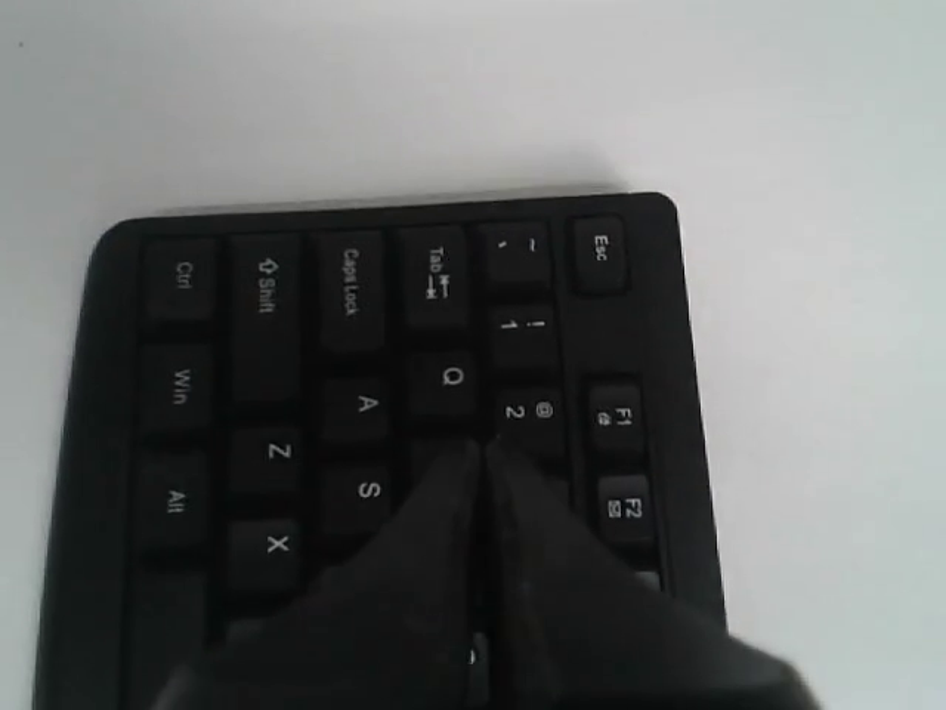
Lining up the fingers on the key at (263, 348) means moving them 4.6 cm left and 1.4 cm up.
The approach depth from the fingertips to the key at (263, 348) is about 4.6 cm.
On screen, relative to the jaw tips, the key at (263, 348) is higher.
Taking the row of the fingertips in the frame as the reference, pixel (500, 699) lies below it.
